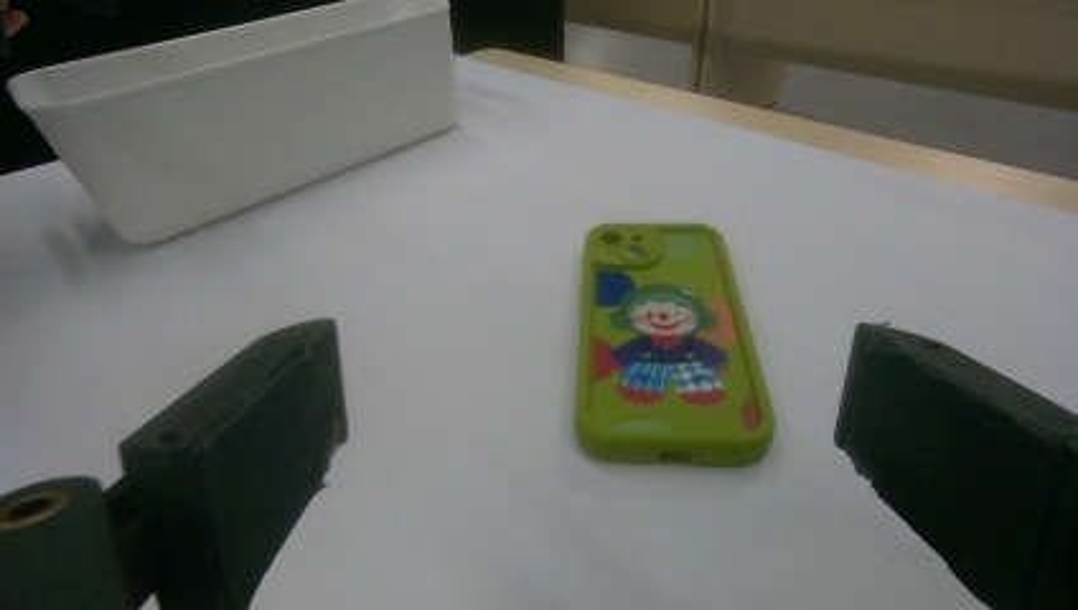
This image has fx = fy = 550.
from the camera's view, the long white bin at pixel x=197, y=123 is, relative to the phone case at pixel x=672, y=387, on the left.
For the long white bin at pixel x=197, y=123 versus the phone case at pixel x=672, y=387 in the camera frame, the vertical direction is up.
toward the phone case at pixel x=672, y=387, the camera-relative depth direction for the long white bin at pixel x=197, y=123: closer
